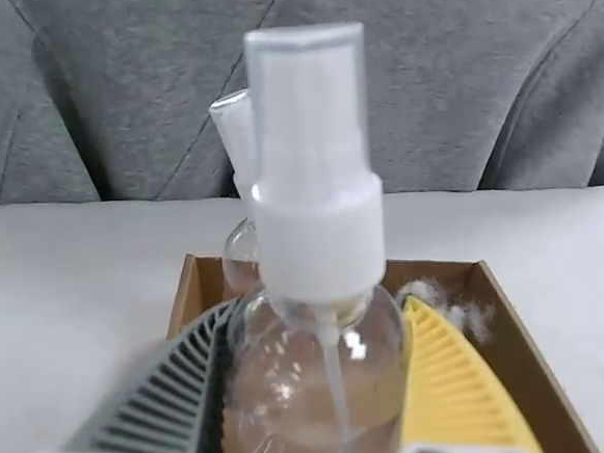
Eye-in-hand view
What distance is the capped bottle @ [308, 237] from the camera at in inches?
Around 3.5 inches.
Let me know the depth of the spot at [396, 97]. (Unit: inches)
Around 16.1 inches.
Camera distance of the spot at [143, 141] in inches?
Around 16.4 inches.
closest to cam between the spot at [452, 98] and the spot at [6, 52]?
The spot at [6, 52].
